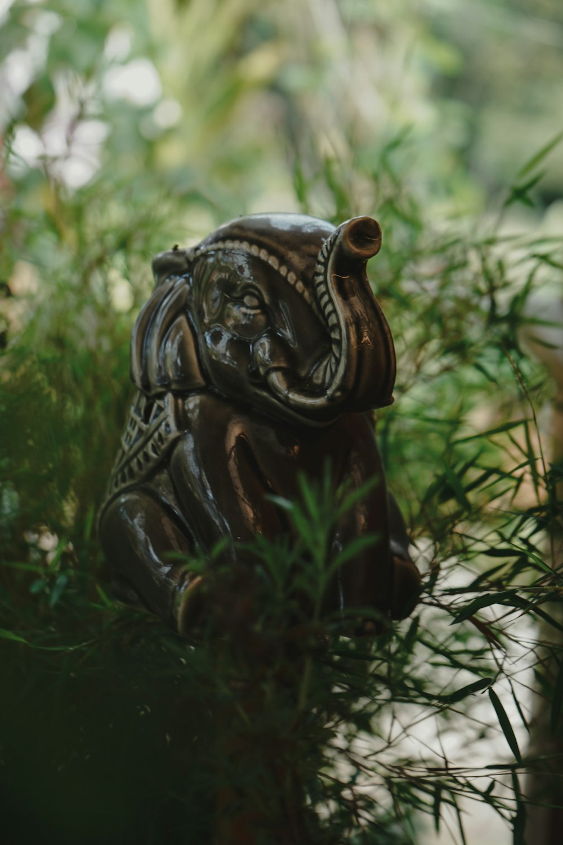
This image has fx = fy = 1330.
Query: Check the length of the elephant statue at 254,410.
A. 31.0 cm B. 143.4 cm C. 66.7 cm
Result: A
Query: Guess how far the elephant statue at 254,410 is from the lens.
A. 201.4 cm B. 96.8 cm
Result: B
